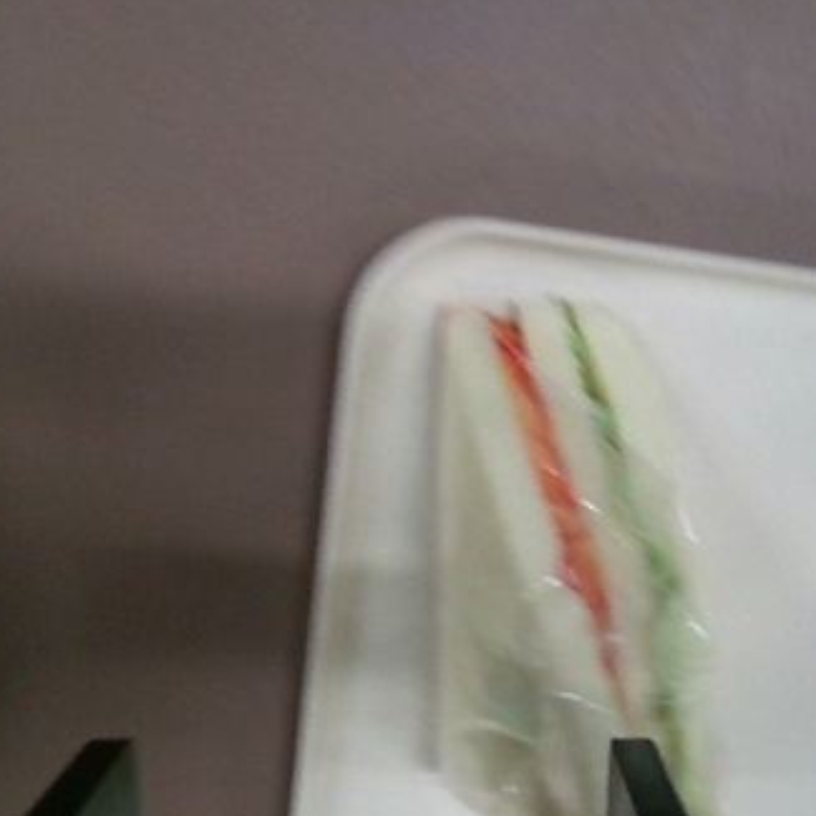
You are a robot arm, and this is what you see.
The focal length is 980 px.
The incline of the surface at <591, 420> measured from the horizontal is 42°.
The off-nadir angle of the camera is 12°.
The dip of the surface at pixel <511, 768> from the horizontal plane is 59°.
